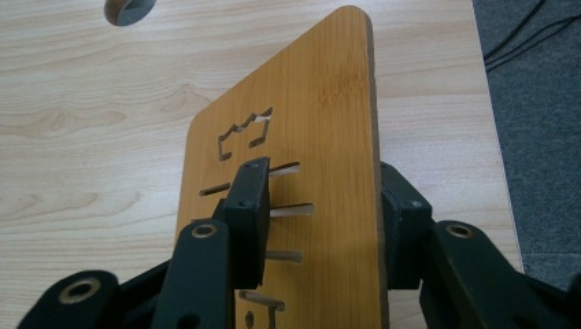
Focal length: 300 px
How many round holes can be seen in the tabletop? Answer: One
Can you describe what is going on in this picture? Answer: A black two-fingered gripper is holding a flat, brown wooden piece with rounded corners and cut-out shapes and slots. Below it is a light wood-grain table with a round hole near its far edge. Dark grey-blue flooring and some black cables are visible on the right.
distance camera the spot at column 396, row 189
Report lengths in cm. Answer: 7.8
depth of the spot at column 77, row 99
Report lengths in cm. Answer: 22.7
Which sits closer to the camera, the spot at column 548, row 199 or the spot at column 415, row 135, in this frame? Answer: spot at column 415, row 135
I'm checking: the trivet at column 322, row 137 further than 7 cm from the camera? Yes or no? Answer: yes
